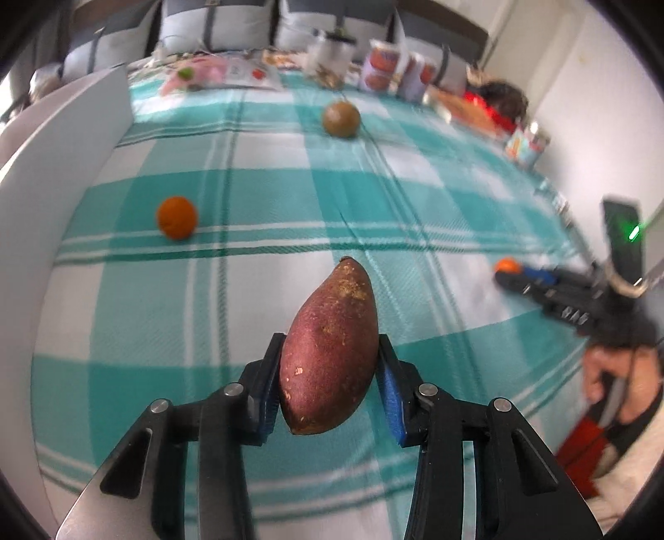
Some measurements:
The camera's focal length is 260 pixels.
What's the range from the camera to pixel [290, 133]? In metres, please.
0.270 m
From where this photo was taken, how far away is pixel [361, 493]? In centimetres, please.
10.9 cm
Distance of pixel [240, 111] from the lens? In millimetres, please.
281 mm
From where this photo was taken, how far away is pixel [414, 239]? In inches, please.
8.7 in
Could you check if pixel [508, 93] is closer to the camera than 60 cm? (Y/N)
N
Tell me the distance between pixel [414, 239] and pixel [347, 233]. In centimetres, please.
6.4 cm
